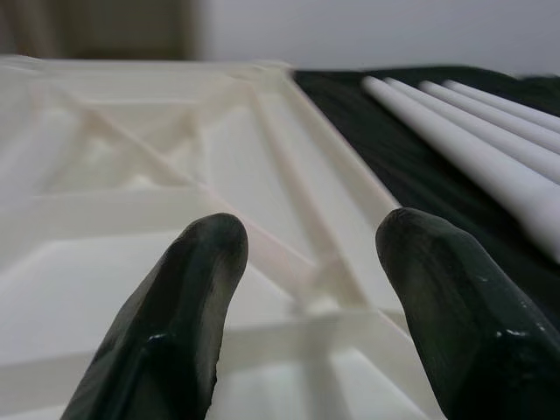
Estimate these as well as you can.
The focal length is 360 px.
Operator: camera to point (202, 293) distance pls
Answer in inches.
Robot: 2.5 in.
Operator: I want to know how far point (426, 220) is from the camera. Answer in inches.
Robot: 3.3 in.
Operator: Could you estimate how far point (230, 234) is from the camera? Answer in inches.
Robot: 3.5 in.
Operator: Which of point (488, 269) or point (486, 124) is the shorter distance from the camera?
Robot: Point (488, 269).
